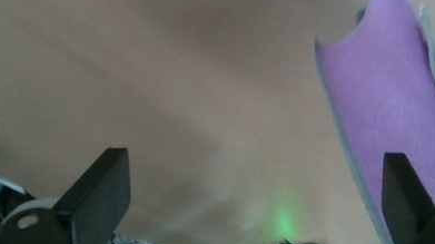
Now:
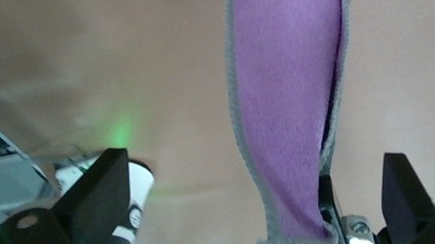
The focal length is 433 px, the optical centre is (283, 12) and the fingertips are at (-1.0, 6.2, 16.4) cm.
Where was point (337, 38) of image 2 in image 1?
out of view
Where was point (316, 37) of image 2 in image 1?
[428, 131]
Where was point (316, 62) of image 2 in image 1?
out of view
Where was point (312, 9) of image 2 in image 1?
[413, 102]
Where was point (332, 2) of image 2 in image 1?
[428, 87]
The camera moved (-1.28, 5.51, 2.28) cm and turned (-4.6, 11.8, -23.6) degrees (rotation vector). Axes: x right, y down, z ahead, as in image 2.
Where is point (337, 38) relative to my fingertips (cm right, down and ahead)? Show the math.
In image 1: out of view, so can't triangulate
Estimated depth ≈ 23.3 cm
Right of the camera = (x - centre x) × depth / focal length = (337 - 283) × 23.3 / 433 = 2.9 cm
Down from the camera = (y - centre y) × depth / focal length = (38 - 12) × 23.3 / 433 = 1.4 cm
Offset = (right, down, depth) - fingertips = (2.9, 1.4, 23.3) - (-1.0, 6.2, 16.4) = (3.9, -4.8, 6.9) cm
Between the fingers? no
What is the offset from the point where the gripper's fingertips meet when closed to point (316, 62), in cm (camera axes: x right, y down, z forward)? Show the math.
In image 1: out of view, so can't triangulate
Estimated depth ≈ 21.8 cm
Right of the camera = (x - centre x) × depth / focal length = (316 - 283) × 21.8 / 433 = 1.7 cm
Down from the camera = (y - centre y) × depth / focal length = (62 - 12) × 21.8 / 433 = 2.5 cm
Offset = (right, down, depth) - fingertips = (1.7, 2.5, 21.8) - (-1.0, 6.2, 16.4) = (2.7, -3.7, 5.4) cm
Between the fingers? no
